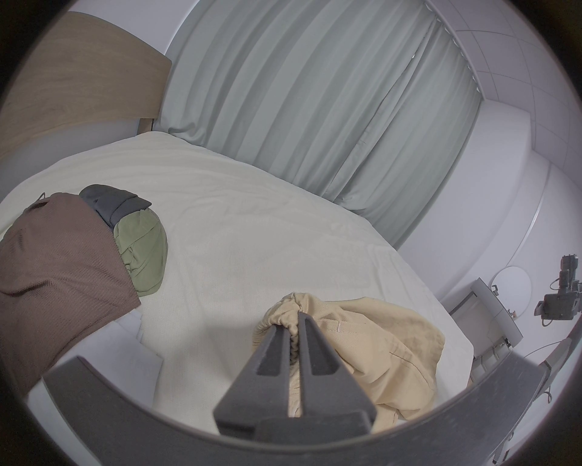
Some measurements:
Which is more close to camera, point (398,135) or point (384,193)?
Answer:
point (398,135)
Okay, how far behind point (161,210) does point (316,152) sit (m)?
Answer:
0.803
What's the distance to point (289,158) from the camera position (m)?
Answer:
1.082
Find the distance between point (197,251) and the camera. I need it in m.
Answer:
0.262
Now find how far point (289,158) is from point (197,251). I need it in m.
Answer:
1.016
